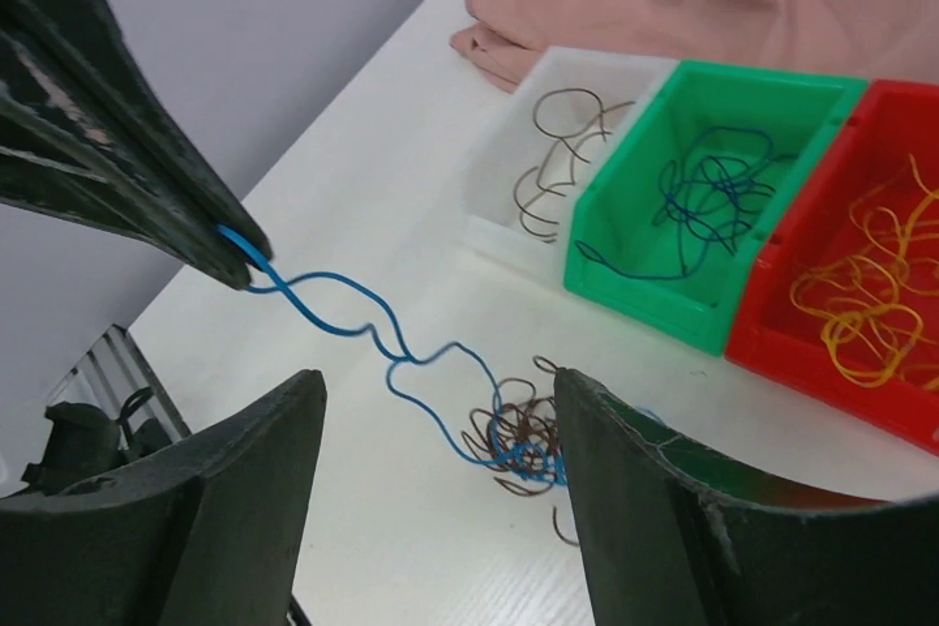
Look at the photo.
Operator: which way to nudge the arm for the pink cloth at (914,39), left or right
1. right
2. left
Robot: 1
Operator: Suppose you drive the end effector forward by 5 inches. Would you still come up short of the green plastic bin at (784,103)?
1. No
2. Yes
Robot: 2
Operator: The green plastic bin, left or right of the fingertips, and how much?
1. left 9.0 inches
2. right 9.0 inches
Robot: 2
